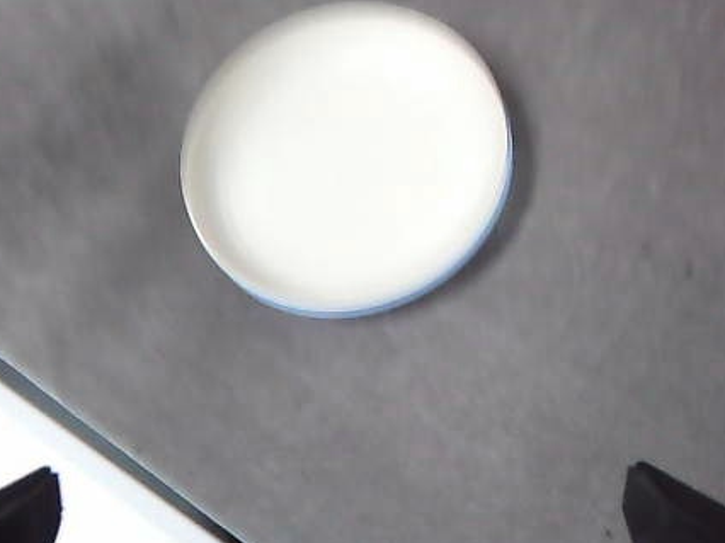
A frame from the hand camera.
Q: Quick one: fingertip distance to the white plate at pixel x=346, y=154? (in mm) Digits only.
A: 393
